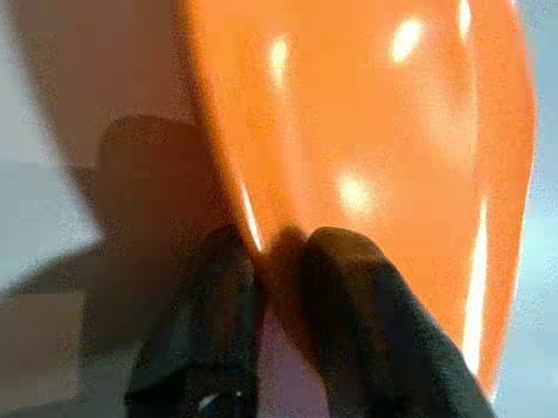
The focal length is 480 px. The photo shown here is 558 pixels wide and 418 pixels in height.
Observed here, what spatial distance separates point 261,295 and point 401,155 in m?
0.090

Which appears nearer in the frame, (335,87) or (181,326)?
(181,326)

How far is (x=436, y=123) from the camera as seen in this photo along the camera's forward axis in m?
0.170

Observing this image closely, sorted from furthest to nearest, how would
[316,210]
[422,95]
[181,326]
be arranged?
[422,95] → [316,210] → [181,326]

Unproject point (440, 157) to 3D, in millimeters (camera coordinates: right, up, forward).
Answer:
(55, 18, 168)

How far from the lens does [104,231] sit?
87 mm

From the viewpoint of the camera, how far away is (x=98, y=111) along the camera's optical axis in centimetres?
8.9

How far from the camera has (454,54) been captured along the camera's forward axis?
182 millimetres

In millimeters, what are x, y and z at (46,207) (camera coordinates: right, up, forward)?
(-41, 0, 81)

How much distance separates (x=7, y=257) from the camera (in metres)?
0.076

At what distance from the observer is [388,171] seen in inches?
5.67

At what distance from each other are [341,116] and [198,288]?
2.99 inches

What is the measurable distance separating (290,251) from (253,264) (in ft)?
0.041

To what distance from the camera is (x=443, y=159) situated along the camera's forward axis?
0.558 ft

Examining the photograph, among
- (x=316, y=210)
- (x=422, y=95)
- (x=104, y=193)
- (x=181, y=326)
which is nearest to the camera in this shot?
(x=181, y=326)

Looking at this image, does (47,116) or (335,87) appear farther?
(335,87)

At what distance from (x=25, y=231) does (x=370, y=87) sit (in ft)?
0.335

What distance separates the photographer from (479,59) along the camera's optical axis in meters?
0.194

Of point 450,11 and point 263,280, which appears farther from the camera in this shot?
point 450,11

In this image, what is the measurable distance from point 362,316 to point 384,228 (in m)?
0.069

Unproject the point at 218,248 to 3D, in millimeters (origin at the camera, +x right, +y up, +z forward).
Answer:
(-10, -6, 77)

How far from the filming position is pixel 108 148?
8.9cm
